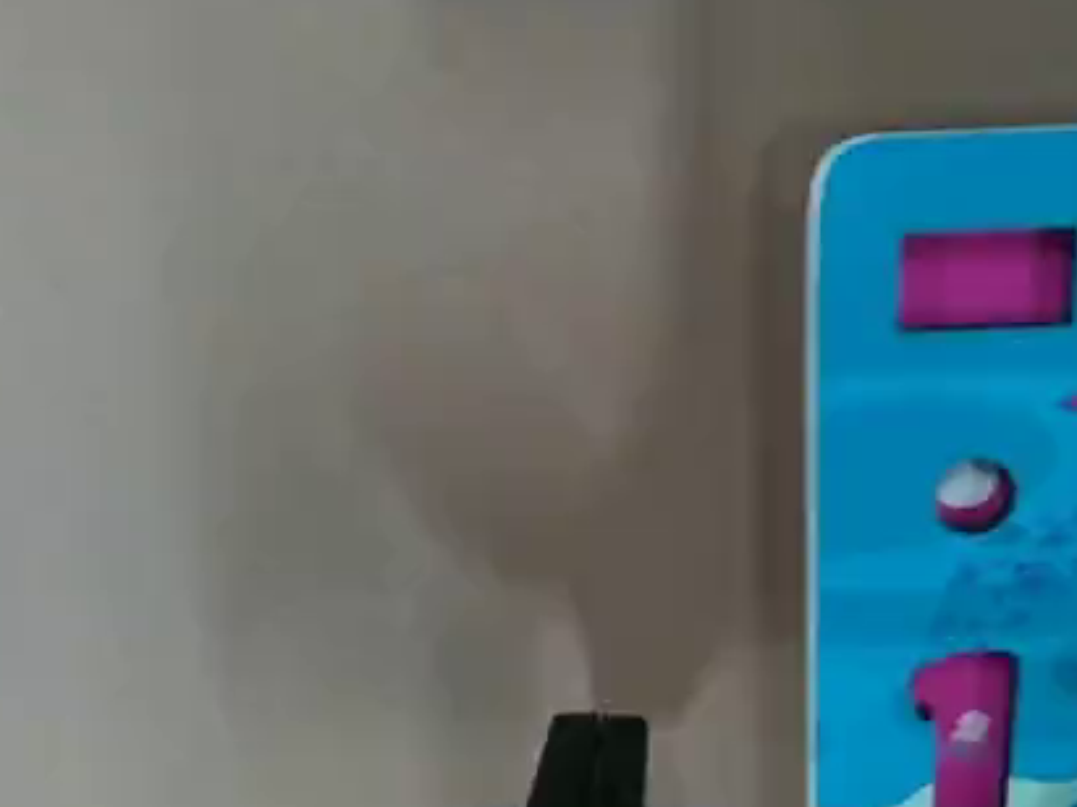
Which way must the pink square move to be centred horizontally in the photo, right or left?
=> left
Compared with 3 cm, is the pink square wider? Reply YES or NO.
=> NO
